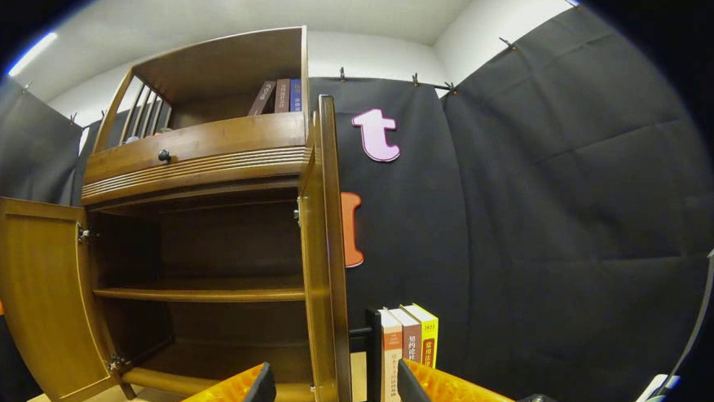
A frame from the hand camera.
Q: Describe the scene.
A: A wooden cabinet with its doors open stands in front of dark cloth hung along the walls. Some books sit on top of it and more stand upright to its right, while letter shapes hang on the cloth. Orange gripper fingers show at the bottom edge.
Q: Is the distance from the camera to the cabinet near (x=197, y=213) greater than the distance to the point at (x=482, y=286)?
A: No.
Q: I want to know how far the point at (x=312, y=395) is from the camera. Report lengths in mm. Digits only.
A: 311
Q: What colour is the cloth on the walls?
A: The cloth is black or very dark grey.
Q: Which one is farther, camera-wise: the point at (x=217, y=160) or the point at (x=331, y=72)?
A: point at (x=331, y=72)
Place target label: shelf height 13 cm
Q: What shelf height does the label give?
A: 13 cm
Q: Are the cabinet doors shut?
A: No, the cabinet doors are open.
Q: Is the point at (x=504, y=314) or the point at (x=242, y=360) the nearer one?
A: point at (x=242, y=360)
